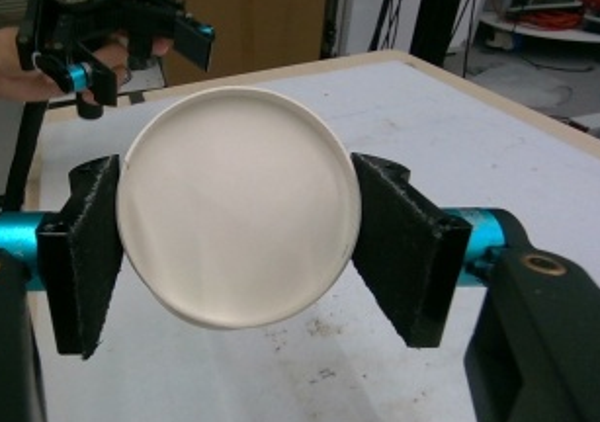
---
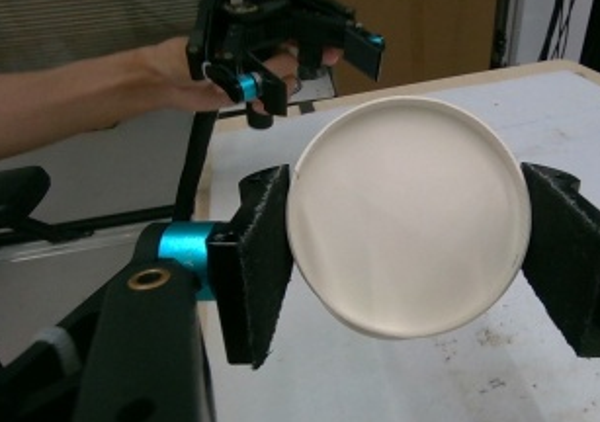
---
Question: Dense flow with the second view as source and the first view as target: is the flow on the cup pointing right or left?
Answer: Left.

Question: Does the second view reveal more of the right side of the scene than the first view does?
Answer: No.

